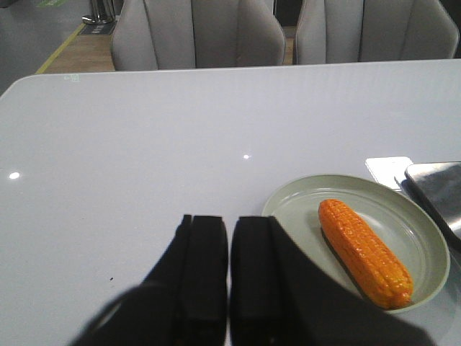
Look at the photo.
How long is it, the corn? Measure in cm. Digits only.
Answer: 13.0
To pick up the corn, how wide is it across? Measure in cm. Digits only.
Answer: 4.3
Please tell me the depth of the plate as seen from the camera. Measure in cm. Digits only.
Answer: 41.4
